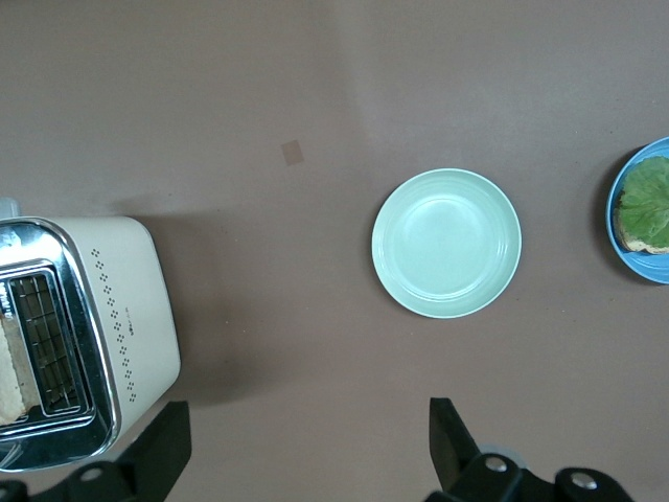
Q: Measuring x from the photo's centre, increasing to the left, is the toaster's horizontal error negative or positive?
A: positive
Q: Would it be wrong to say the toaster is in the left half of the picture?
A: no
